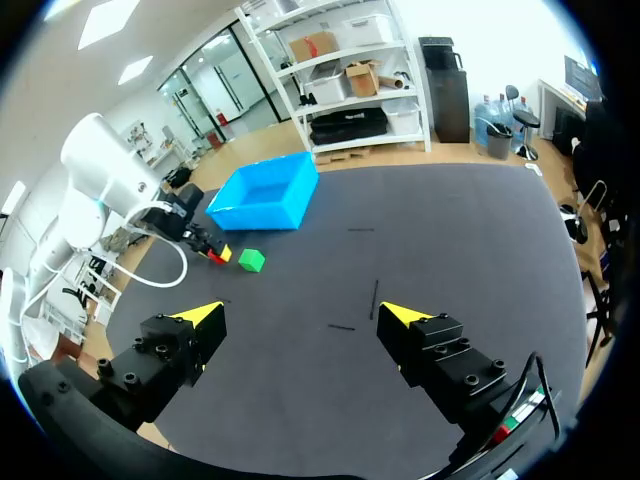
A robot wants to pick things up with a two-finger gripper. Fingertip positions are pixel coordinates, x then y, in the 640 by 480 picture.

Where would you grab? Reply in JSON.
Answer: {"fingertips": [[246, 280], [260, 247]]}

